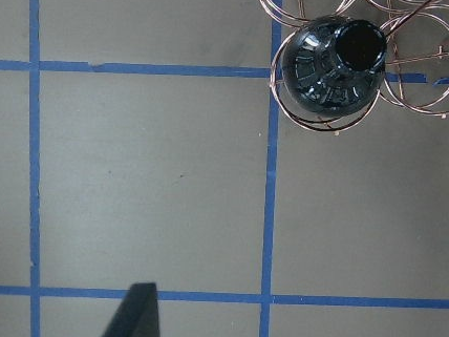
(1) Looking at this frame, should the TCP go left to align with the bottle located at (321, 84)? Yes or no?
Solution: no
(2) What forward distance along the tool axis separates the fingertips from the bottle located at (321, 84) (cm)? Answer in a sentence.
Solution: Looking down the gripper's axis, the fingertips are behind the bottle located at (321, 84) by 16.0 cm.
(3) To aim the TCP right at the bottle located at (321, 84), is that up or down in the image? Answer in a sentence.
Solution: In the camera picture, the jaws need to travel toward the bottle located at (321, 84) by going up.
